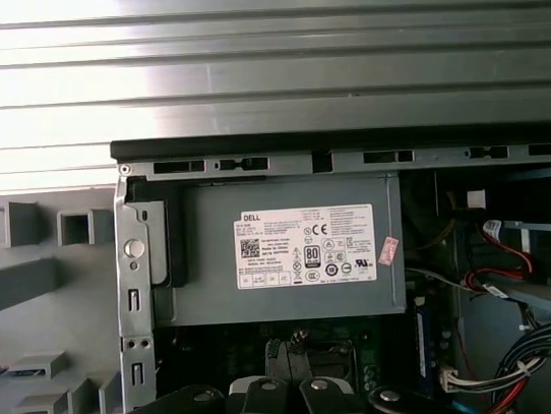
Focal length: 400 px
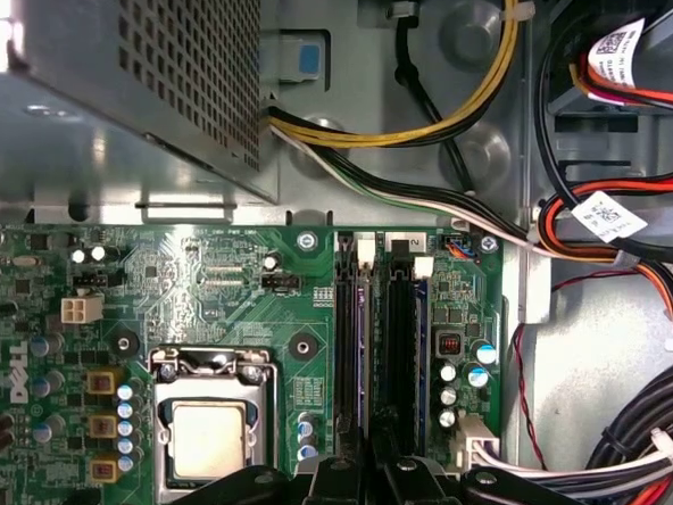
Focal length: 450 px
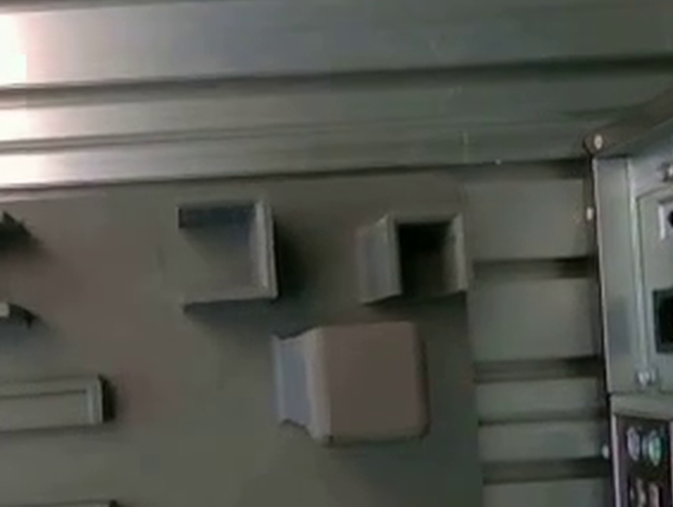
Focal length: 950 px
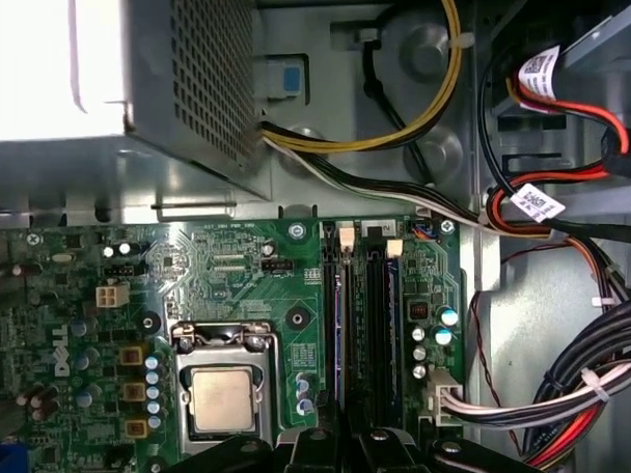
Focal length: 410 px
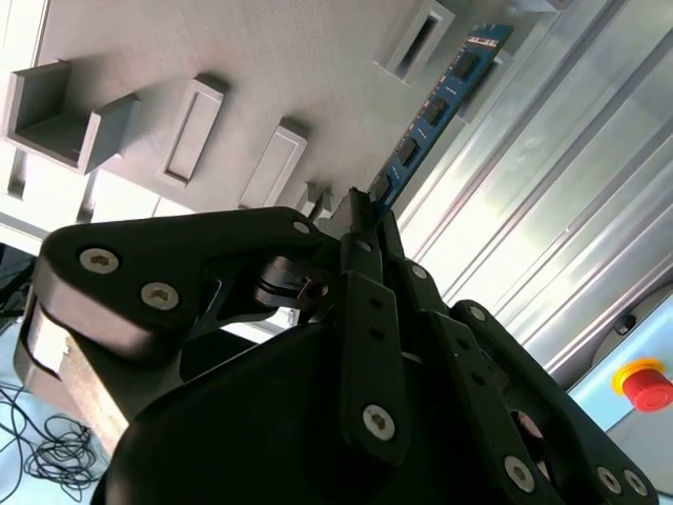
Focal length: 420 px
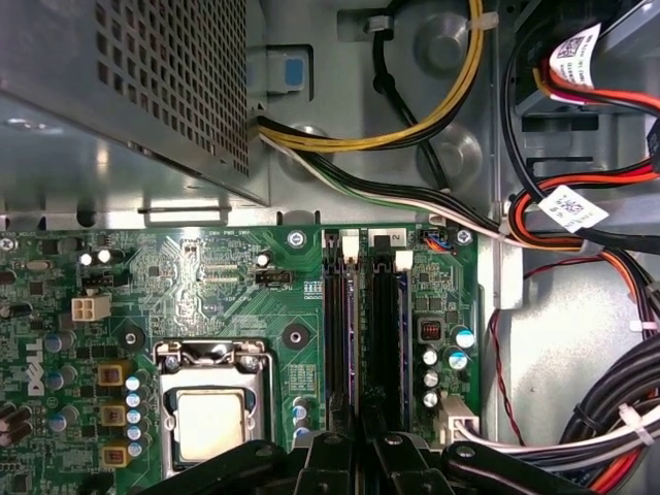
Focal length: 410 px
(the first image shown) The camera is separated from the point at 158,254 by 207mm.
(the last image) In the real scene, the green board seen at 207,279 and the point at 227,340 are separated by 28mm, point to point.
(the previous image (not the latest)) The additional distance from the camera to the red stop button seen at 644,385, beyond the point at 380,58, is 67mm.
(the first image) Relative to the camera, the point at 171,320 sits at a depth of 219mm.
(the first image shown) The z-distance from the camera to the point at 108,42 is 374mm.
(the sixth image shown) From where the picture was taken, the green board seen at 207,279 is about 183mm away.
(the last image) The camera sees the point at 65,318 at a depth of 184mm.
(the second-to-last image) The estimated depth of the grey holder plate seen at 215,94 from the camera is 205mm.
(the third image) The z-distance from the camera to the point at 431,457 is 372mm.
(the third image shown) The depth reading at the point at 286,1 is 388mm.
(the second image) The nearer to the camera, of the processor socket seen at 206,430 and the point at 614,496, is the point at 614,496.
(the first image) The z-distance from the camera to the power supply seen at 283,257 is 223mm.
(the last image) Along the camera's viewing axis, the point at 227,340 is 181mm out.
